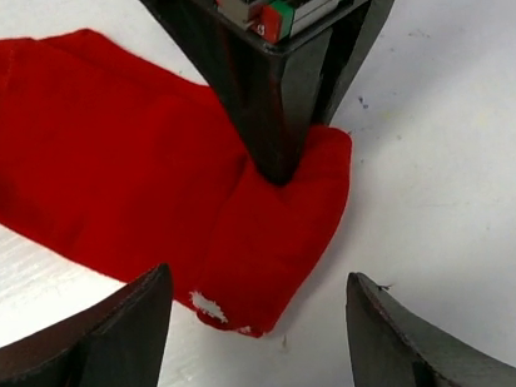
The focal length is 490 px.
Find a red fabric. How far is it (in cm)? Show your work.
Pixel: (108, 158)
Endpoints: (84, 264), (172, 75)
Size in pixels = √((172 − 84)² + (264 − 75)²) = 208 px
Physical size ≈ 8.9 cm
Depth = focal length × physical size ÷ size in pixels = 490 × 8.9 ÷ 208 = 21.0 cm
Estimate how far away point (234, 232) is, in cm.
18.8
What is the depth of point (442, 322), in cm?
20.0
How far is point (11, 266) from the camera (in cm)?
19.9
